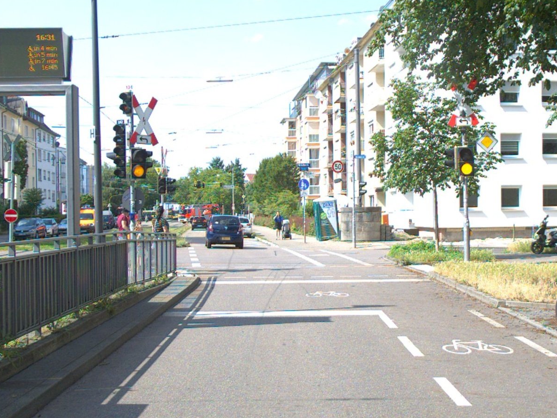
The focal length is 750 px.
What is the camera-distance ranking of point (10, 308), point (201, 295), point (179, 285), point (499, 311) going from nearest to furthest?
point (10, 308) < point (499, 311) < point (201, 295) < point (179, 285)

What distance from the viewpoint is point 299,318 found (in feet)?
35.4

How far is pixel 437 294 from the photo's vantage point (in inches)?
538

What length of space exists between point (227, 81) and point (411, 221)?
15.9 m

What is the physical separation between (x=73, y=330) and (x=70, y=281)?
31.9 inches

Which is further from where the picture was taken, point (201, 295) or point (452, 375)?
point (201, 295)

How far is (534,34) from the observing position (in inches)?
467

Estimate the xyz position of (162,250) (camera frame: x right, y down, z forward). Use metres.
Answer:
(-2.37, 0.82, 15.48)

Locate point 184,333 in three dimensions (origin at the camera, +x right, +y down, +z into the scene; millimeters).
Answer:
(-1203, 1508, 9607)

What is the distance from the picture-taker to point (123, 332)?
9.01 m

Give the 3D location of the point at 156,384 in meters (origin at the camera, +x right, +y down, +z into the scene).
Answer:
(-1.09, 1.49, 6.75)

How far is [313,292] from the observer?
14.4 metres

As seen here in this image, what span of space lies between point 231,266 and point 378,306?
1034 cm

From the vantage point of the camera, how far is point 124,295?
1115 centimetres

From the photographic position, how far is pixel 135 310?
36.0ft

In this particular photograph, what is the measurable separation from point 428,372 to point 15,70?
6.29m

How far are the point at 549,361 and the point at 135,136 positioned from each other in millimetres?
14053

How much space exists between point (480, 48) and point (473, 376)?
11.5 m

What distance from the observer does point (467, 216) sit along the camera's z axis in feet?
135

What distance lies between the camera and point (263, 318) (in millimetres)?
10948

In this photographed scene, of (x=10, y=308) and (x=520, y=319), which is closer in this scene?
(x=10, y=308)

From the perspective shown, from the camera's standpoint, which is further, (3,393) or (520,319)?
(520,319)

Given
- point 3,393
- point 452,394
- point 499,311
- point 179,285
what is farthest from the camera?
point 179,285
